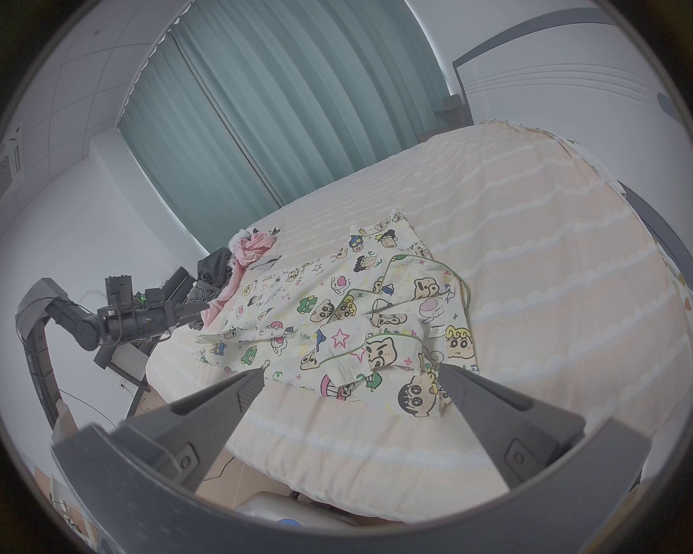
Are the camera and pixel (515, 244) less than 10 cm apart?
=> No.
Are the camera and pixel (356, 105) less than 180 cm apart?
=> Yes.
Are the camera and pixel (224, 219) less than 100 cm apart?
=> No.
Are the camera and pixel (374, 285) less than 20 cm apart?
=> No.
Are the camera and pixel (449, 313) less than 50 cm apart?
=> Yes.
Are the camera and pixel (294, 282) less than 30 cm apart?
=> No.
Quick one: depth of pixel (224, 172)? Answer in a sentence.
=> As far as I can tell, pixel (224, 172) is 152.5 cm from the camera.
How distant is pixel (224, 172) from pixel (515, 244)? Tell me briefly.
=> The Euclidean distance from pixel (515, 244) to pixel (224, 172) measures 221.6 cm.
